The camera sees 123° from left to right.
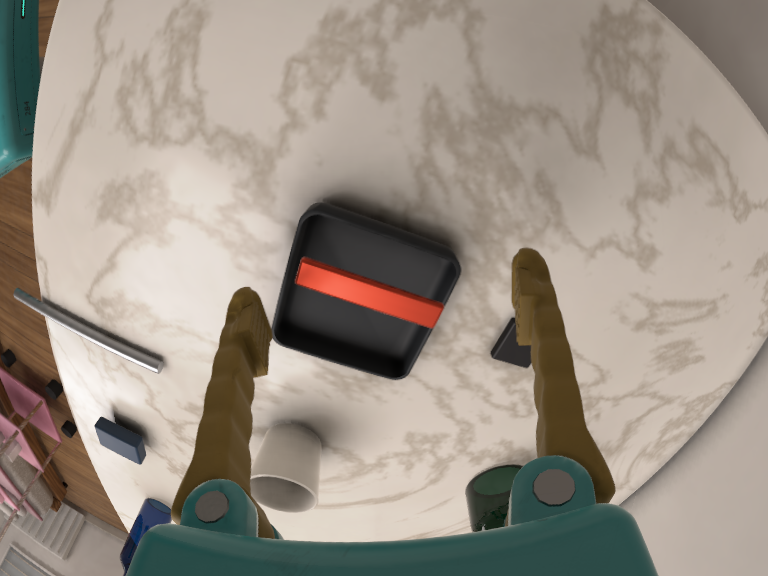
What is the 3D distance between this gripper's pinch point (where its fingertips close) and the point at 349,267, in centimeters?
4.9

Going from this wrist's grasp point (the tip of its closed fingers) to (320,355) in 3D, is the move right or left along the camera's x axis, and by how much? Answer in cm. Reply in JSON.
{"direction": "left", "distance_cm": 4.2}

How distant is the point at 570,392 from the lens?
0.279 feet

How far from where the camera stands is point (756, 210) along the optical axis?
0.19 metres

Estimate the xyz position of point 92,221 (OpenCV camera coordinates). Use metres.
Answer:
(-0.222, -0.051, 0.205)

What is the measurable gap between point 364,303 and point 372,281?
1.2cm

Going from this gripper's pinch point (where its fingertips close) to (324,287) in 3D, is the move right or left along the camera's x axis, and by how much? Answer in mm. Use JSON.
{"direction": "left", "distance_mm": 30}

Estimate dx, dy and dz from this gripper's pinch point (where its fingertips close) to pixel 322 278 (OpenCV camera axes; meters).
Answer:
(-0.030, -0.008, -0.007)

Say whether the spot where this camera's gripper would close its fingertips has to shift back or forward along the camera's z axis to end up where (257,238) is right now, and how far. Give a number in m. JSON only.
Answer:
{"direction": "forward", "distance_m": 0.036}

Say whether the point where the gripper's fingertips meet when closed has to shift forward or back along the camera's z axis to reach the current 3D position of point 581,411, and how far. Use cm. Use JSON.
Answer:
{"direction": "back", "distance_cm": 9.8}

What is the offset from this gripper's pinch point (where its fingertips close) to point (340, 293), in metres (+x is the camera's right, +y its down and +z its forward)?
(-0.022, -0.001, -0.003)

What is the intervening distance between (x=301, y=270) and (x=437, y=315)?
0.07 m

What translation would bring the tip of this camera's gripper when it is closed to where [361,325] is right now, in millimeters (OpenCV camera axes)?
(-16, 21, 59)

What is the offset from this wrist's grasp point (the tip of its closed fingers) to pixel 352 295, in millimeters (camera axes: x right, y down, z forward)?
(-16, 0, -3)

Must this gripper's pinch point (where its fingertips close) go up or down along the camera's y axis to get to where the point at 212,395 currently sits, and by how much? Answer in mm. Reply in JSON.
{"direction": "down", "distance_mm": 33}

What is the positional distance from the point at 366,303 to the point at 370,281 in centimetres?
1.2

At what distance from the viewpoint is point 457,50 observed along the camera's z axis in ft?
0.53

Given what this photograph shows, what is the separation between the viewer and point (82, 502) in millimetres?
2535

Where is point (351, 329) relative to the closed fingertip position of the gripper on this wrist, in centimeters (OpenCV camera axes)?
(-2.3, 2.4, 6.1)

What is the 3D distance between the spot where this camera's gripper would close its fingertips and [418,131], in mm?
92
